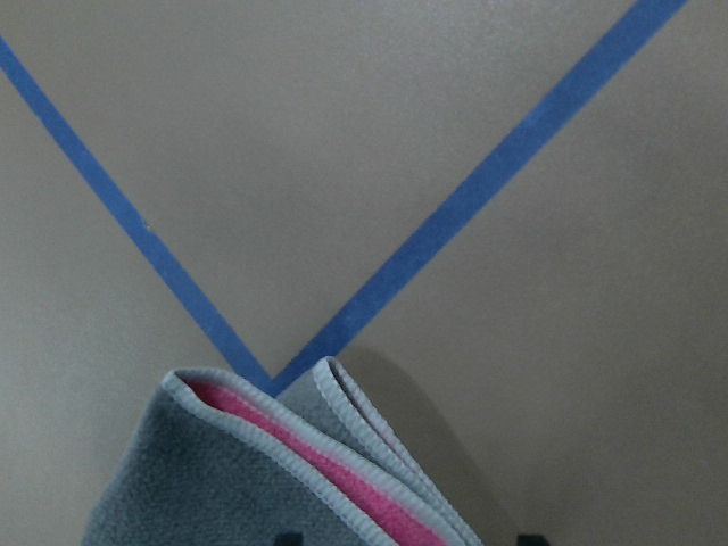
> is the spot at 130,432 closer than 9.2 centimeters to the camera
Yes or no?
No
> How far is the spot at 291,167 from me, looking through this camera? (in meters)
Roughly 0.183 meters from the viewpoint.
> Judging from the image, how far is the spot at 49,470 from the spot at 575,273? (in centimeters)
I'd say 22.7 centimeters.
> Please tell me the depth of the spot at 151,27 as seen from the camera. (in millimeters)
Somewhere near 208 millimeters.
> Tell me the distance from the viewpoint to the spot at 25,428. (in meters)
About 0.231 meters from the camera.
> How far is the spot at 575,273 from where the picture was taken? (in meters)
0.149 meters or so.
